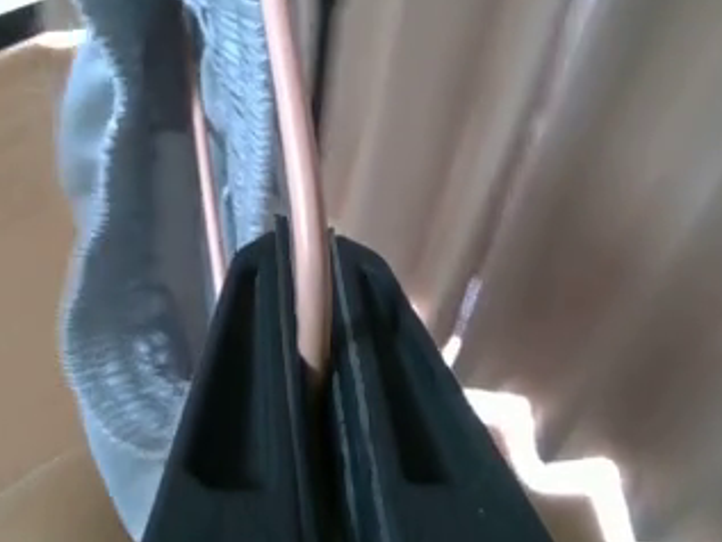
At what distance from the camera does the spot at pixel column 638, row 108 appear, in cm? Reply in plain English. Relative to the camera, the spot at pixel column 638, row 108 sits at a depth of 79.8 cm.
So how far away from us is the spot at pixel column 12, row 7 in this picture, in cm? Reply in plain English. In camera coordinates, the spot at pixel column 12, row 7 has a depth of 173.8 cm.
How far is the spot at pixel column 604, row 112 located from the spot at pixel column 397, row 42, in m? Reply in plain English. Going straight from the spot at pixel column 604, row 112 to the spot at pixel column 397, row 42 covers 0.288 m.
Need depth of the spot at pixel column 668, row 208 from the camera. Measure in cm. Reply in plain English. The distance from the camera to the spot at pixel column 668, row 208 is 84.1 cm.
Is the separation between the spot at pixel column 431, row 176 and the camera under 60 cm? No.
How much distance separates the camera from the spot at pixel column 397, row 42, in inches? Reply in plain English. From the lens, the spot at pixel column 397, row 42 is about 38.4 in away.
